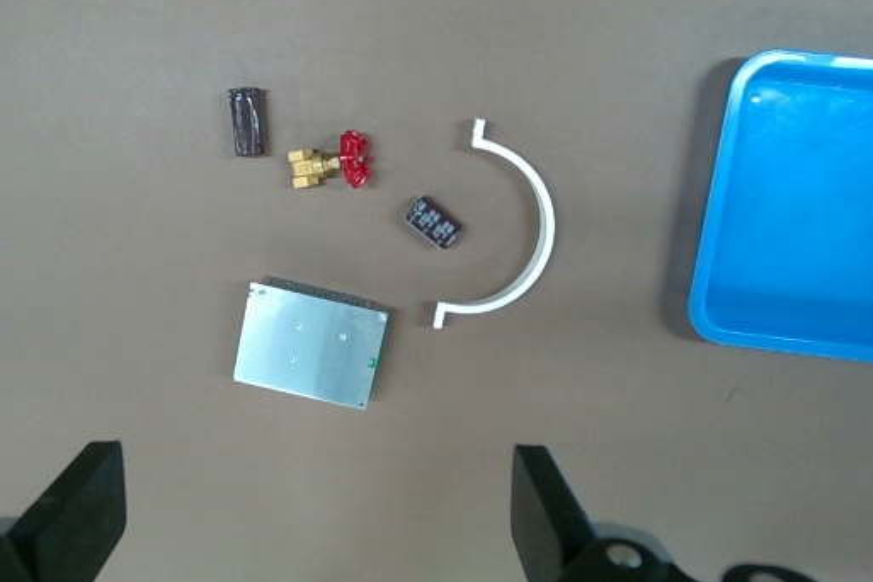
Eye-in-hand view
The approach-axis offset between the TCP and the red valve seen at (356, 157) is 42.8 centimeters.
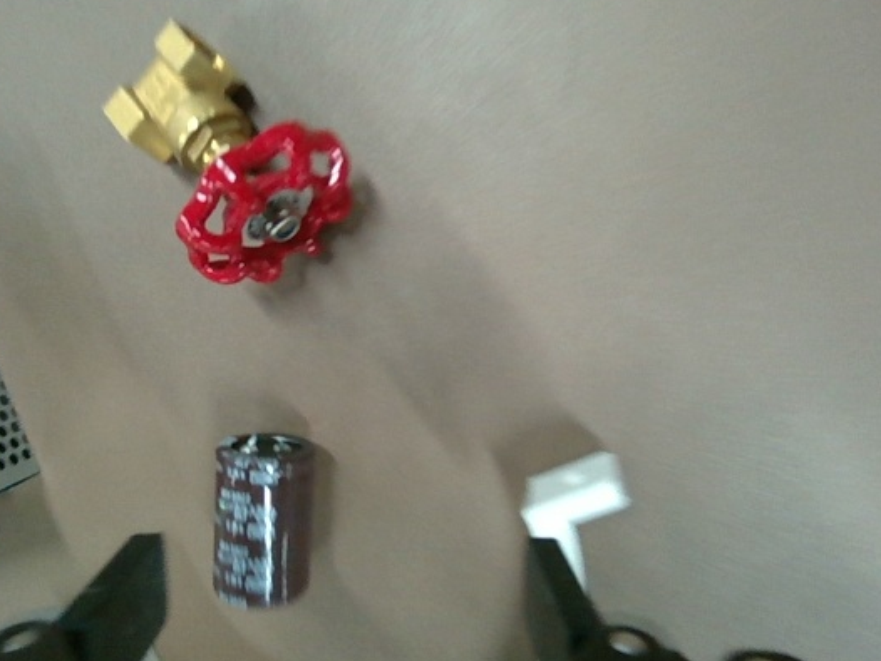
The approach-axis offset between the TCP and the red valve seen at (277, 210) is 1.1 centimeters.
